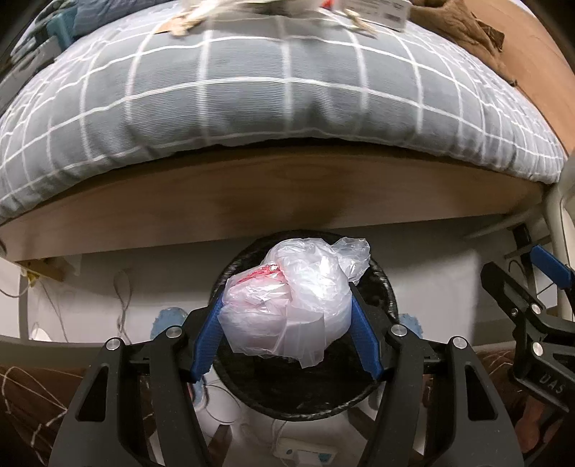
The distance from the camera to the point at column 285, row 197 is 23.2 cm.
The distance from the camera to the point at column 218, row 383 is 44.1 cm.
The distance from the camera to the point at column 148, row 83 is 8.9 cm.
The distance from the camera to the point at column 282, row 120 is 11.7 cm.
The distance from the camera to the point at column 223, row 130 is 11.5 cm.
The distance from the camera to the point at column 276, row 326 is 8.6 cm.
